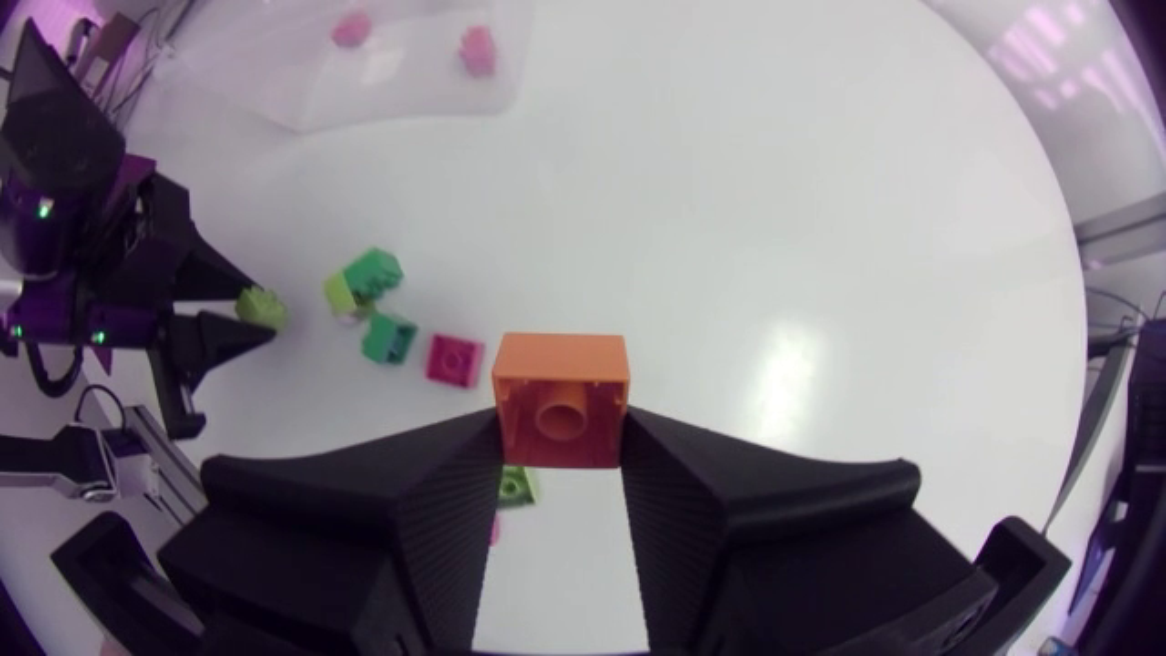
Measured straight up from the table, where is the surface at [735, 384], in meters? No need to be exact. Roughly 0.00 m.
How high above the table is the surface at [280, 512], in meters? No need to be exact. Roughly 0.24 m.
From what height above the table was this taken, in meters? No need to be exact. Roughly 0.27 m.
